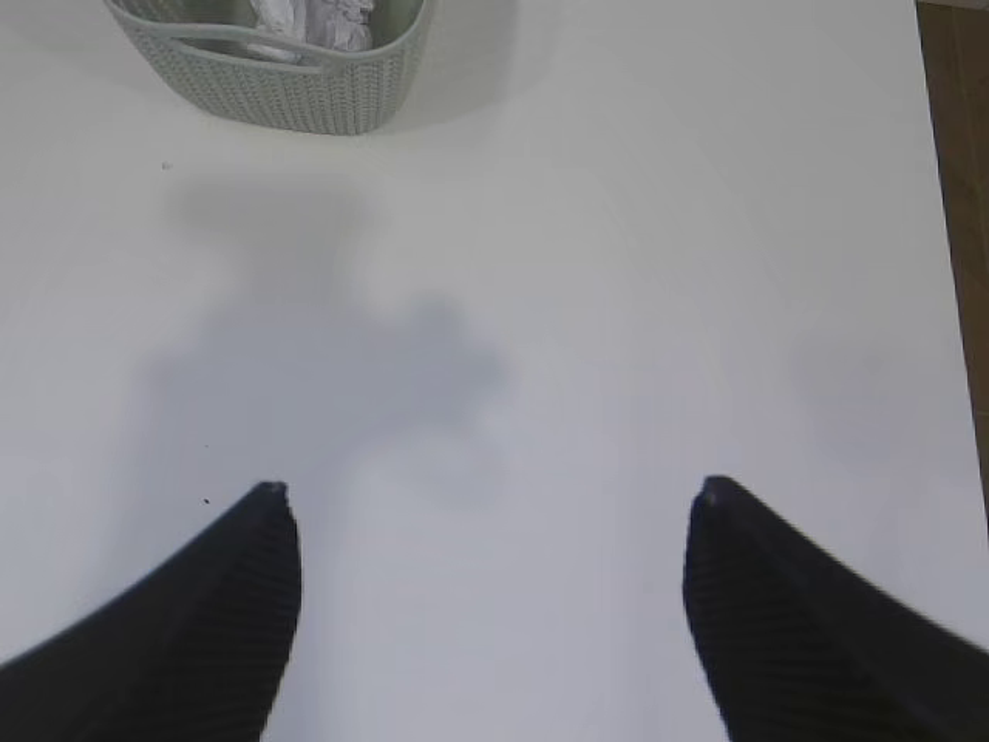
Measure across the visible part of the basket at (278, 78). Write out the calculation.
True span ≈ 12.6 cm
Edge pixels: (153, 67), (416, 67)
Span in the image = 416 − 153 = 263 px
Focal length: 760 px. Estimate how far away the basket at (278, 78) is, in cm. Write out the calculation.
Distance = focal length × true span ÷ span in the image = 760 × 12.6 ÷ 263 = 36.4 cm
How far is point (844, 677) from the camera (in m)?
0.07
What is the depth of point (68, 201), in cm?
39.8
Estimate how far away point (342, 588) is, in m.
0.36
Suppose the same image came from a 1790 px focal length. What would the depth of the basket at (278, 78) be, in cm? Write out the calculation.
Distance = focal length × true span ÷ span in the image = 1790 × 12.6 ÷ 263 = 85.8 cm
